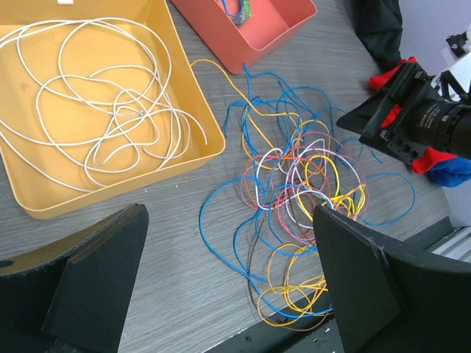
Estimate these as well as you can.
The left-right offset of the yellow tray at [118, 190] with respect to the end effector is 4.0 inches left.
The remaining forward travel before the fingers are even with the yellow tray at [118, 190] is 3.0 inches.
